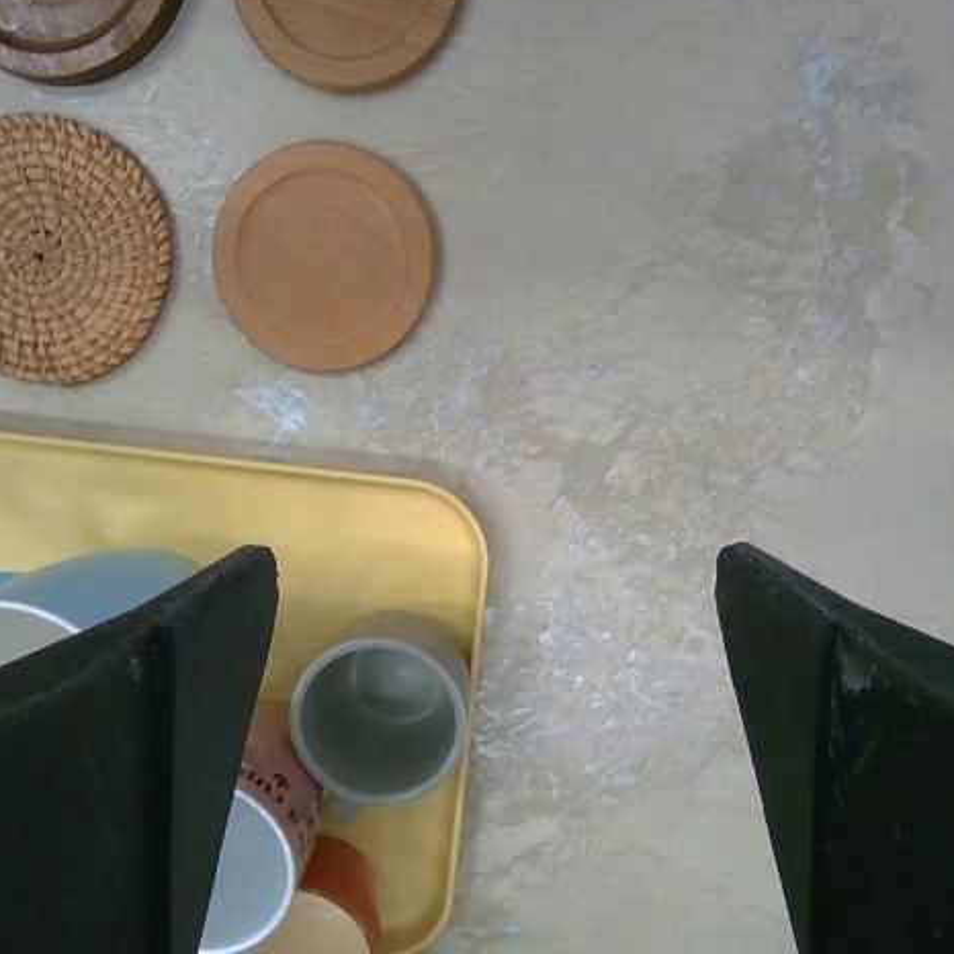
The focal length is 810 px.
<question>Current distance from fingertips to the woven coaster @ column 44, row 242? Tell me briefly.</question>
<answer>0.278 m in a straight line.</answer>
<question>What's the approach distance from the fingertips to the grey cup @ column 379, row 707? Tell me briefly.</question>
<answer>Around 0.057 m forward.</answer>
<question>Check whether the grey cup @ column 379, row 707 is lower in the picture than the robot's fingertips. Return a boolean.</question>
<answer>True.</answer>
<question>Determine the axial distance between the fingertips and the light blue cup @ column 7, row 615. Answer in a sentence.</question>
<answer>That'd be 0.042 m.</answer>
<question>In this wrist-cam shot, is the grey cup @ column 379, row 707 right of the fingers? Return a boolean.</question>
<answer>False</answer>
